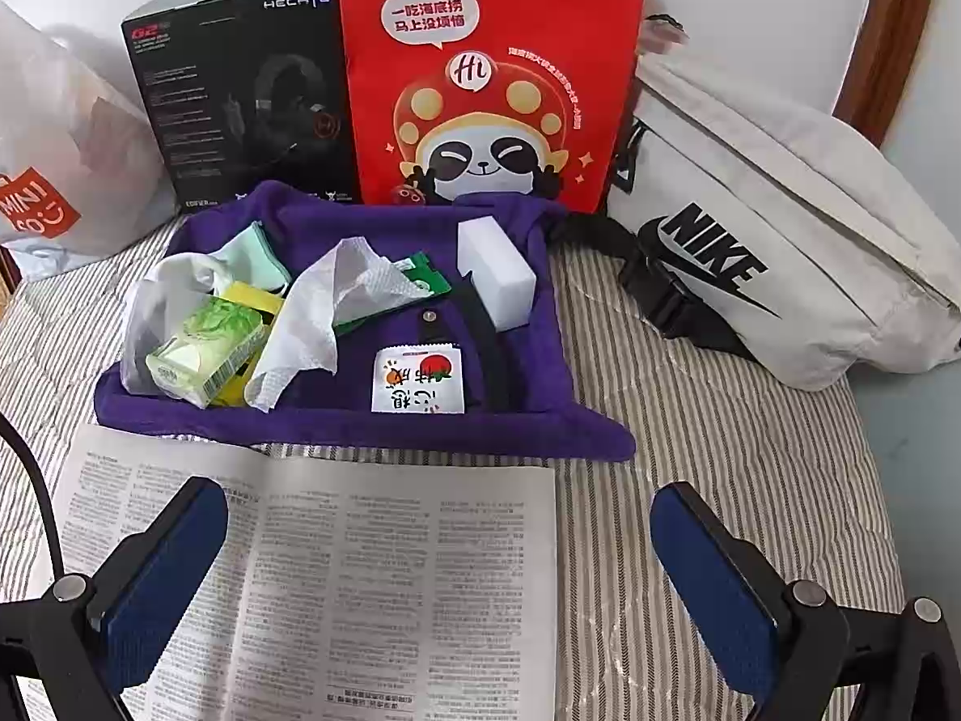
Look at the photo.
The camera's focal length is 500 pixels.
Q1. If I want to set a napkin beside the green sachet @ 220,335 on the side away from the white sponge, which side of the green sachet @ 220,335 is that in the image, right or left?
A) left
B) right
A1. A

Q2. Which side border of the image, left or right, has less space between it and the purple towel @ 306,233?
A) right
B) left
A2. B

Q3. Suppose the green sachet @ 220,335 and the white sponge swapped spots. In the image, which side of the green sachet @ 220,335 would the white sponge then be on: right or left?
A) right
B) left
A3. B

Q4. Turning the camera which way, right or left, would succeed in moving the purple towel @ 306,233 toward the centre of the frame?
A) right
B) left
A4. B

